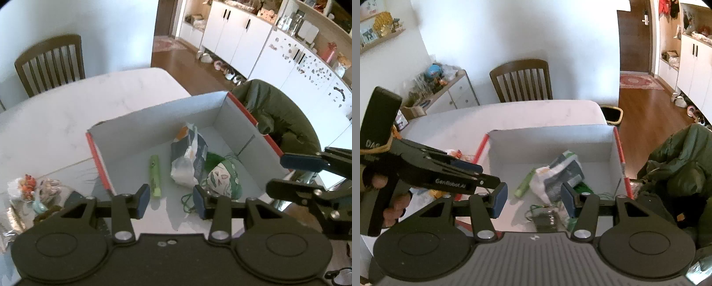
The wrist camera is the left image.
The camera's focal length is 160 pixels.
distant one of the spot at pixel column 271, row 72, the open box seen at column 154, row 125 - The spot at pixel column 271, row 72
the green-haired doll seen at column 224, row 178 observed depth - 26.1cm
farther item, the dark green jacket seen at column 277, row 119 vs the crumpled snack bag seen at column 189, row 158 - The dark green jacket
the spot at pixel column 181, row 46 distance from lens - 221.9cm
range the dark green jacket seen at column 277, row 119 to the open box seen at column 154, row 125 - 50.5cm
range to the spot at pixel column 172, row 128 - 30.3cm
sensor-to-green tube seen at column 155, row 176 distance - 26.5cm
